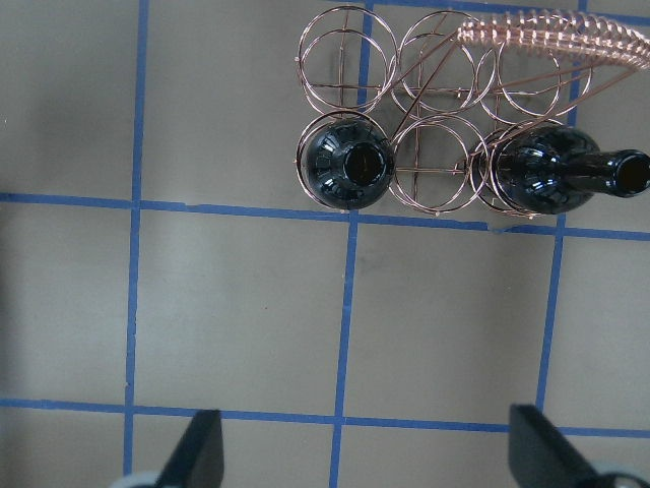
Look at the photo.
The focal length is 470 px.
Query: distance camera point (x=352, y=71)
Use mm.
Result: Approx. 512 mm
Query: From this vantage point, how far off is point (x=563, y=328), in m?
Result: Approx. 0.544 m
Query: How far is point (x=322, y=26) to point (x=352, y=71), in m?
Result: Approx. 0.057 m
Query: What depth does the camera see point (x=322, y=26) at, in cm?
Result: Approx. 50.7 cm
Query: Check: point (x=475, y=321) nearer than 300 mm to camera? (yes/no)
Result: No
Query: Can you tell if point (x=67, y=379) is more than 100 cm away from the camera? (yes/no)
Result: No
